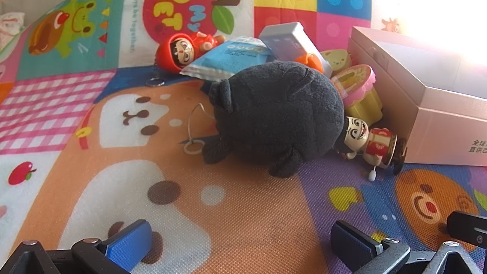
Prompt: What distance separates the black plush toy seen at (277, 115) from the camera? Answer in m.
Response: 0.159 metres

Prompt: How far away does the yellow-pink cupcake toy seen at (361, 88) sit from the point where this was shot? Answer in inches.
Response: 7.7 inches

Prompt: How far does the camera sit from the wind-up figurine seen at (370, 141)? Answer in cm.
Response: 19.1 centimetres

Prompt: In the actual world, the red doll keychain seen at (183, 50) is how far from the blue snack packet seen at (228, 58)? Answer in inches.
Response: 3.0 inches

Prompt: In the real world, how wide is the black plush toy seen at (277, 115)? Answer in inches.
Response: 3.2 inches

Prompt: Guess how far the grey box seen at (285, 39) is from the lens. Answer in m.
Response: 0.245 metres

